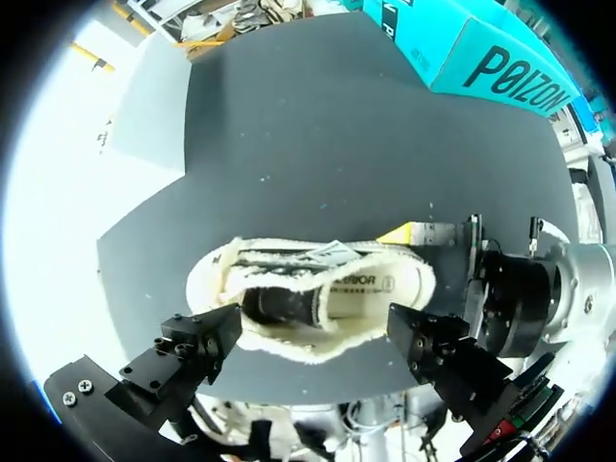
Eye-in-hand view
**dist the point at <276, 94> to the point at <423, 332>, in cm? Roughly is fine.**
30

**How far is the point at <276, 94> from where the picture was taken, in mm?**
229

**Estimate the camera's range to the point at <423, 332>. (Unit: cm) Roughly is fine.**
6

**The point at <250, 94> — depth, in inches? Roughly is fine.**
9

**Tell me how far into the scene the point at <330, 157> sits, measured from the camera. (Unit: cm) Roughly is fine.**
22

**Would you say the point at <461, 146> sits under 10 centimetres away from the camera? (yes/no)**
no

